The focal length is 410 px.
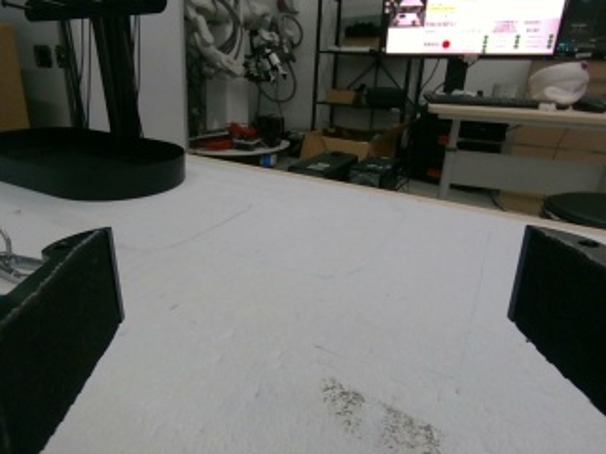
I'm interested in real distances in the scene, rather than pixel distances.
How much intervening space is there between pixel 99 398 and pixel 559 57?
5.840 feet

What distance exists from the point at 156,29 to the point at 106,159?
1455 millimetres

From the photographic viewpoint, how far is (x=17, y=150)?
21.05 inches

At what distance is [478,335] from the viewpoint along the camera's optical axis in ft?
0.731

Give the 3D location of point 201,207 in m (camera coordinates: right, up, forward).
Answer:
(-0.095, 0.019, 0.380)

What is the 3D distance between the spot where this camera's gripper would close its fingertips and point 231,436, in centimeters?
8.7

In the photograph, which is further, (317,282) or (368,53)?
(368,53)

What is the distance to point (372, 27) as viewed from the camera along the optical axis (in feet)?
9.561

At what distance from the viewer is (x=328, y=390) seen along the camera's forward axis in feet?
0.586

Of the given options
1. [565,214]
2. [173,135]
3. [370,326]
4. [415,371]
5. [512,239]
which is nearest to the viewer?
[415,371]

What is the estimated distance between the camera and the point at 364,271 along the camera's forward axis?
28.1 centimetres

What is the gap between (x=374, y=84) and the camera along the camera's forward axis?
124.43 inches

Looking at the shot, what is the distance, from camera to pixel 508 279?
0.931ft

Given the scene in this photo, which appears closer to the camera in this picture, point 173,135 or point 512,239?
point 512,239

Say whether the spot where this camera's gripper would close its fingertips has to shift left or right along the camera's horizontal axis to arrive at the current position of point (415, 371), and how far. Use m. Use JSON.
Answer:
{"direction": "right", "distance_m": 0.052}

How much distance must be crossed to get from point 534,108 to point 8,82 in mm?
1757

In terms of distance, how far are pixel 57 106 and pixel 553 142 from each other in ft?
8.132

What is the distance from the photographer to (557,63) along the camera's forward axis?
1503mm

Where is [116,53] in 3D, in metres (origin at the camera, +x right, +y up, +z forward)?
(-0.228, 0.212, 0.484)

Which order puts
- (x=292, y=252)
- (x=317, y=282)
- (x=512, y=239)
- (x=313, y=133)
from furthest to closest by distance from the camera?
(x=313, y=133)
(x=512, y=239)
(x=292, y=252)
(x=317, y=282)

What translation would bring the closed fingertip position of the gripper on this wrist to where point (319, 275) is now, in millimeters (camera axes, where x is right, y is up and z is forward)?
(10, -25, 161)

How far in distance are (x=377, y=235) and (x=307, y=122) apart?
304.1 cm

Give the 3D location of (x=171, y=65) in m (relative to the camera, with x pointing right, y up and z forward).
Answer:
(-0.593, 0.730, 1.806)

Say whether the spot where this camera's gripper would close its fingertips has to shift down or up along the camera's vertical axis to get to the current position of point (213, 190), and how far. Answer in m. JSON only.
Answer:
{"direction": "up", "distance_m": 0.046}

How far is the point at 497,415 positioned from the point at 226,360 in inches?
4.60

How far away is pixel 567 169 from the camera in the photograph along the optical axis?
1.669m
